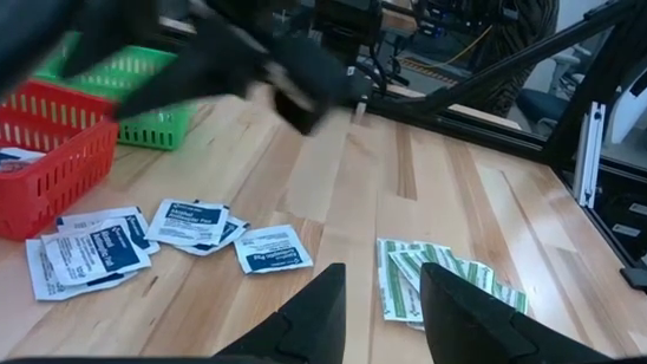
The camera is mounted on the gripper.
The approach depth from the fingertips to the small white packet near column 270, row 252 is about 155 mm.
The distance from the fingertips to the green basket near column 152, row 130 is 303 mm.
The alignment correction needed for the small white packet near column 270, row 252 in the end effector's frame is 68 mm left and 63 mm down.
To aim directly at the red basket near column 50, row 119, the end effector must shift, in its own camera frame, up.
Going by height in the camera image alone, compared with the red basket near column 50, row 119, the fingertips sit lower.
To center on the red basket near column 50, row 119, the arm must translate left.
